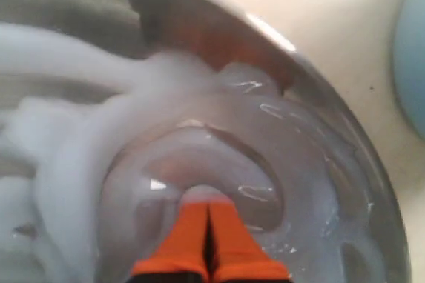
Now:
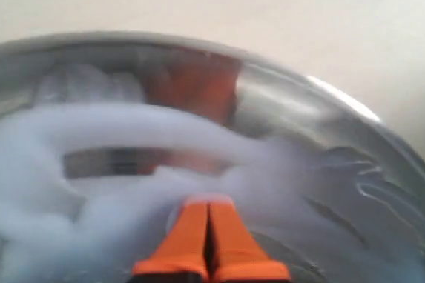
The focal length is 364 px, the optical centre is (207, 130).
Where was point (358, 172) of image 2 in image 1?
[258, 91]
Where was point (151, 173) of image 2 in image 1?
[18, 106]
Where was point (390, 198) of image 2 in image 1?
[294, 117]
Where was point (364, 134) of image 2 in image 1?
[261, 49]
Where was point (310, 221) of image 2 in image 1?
[212, 147]
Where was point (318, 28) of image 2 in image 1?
out of view
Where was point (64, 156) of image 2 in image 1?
out of view
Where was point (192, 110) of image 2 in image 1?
[57, 27]
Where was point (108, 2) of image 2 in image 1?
out of view
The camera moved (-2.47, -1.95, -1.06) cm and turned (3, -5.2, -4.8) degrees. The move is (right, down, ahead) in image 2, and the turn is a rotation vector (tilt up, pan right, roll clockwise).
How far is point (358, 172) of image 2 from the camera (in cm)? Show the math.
Same point in image 1: (258, 91)
Lens distortion: small
With the camera's turn undone = (258, 91) rotated by (-3, 5.2, 4.8) degrees = (294, 116)
Parallax in x = 294 − 358 = -64 px
Pixels from centre = 294 − 207 = 87 px
Depth = (focal length × move right − pixels from centre × move ahead) / parallax = (364 × (-2.47) − 87 × (-1.06)) / (-64) = (-899.08 − (-92.22)) / (-64) = -806.86 / (-64) = 12.6 cm
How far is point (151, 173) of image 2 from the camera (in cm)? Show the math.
Same point in image 1: (18, 106)
Lens distortion: small
With the camera's turn undone = (18, 106) rotated by (-3, 5.2, 4.8) degrees = (60, 112)
Parallax in x = 60 − 151 = -91 px
Pixels from centre = 60 − 207 = -147 px
Depth = (focal length × move right − pixels from centre × move ahead) / parallax = (364 × (-2.47) − (-147) × (-1.06)) / (-91) = (-899.08 − 155.82) / (-91) = -1054.9 / (-91) = 11.6 cm
